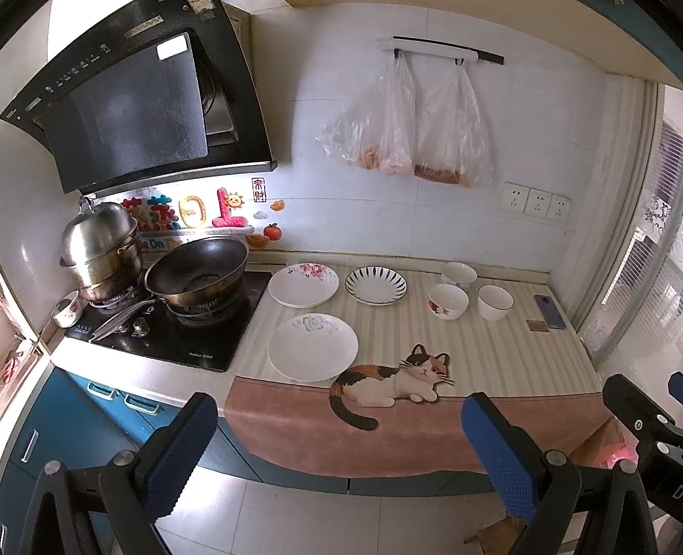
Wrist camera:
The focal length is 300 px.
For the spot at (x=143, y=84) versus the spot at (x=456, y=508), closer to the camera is the spot at (x=143, y=84).
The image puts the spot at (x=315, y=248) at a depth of 38 inches.
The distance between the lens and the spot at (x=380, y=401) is 23 inches.
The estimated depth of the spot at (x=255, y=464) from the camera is 31 inches.
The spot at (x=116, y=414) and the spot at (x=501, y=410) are 47 inches apart.
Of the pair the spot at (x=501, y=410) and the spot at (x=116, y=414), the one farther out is the spot at (x=116, y=414).
